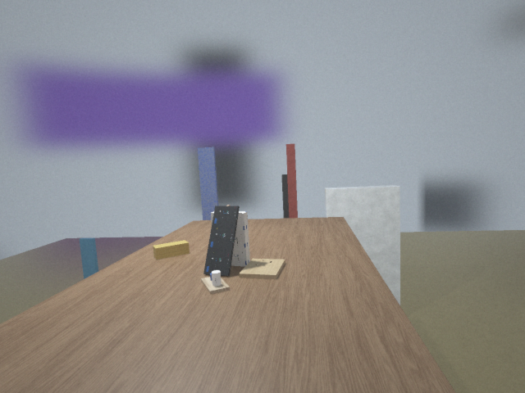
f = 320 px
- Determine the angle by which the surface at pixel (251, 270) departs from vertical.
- ~88 degrees
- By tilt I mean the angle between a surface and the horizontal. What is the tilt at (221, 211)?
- ~62 degrees
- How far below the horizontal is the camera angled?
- ~6 degrees
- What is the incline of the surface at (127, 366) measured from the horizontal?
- ~0 degrees
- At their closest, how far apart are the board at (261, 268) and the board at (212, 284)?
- ~2.3 inches
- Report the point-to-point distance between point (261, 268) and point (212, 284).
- ~7.2 inches
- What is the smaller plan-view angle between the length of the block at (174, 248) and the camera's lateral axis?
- ~30 degrees
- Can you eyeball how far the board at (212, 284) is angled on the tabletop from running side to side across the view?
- ~66 degrees
